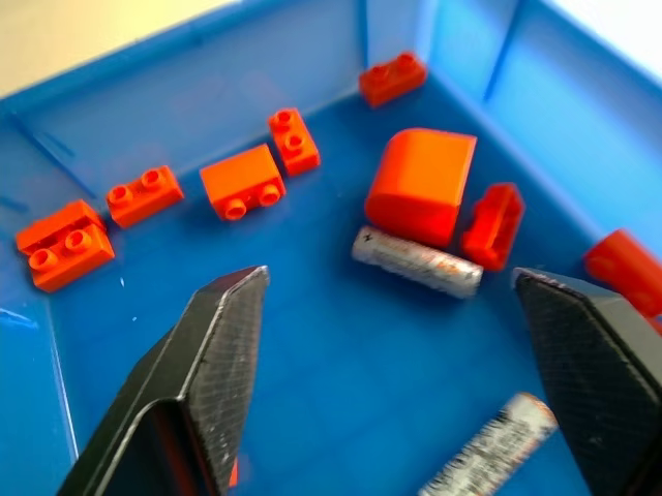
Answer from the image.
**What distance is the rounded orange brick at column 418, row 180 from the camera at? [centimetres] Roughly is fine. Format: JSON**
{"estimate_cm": 15}

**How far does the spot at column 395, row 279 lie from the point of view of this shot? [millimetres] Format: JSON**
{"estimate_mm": 167}

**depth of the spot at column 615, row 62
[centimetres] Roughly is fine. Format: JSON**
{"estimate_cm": 13}

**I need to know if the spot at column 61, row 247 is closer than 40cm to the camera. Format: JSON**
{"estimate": true}

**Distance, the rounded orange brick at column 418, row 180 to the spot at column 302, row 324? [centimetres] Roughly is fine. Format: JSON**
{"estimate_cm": 7}

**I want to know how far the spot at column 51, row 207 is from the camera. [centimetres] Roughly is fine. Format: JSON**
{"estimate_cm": 18}

